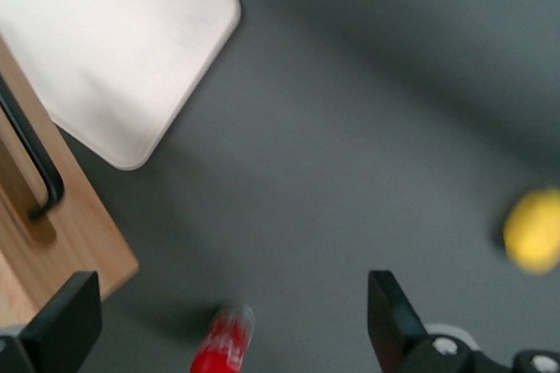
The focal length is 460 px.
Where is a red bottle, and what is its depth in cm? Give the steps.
Pixel: (218, 360)
Edges: (198, 350), (242, 365)
Apparent size = √((242 − 198)² + (365 − 350)²) = 46 px
True size ≈ 4.9 cm
Distance from the camera = focal length × true size / apparent size = 460 × 4.9 / 46 = 49.0 cm
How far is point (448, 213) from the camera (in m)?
0.55
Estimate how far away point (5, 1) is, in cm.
60.2
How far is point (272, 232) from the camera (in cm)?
57.5
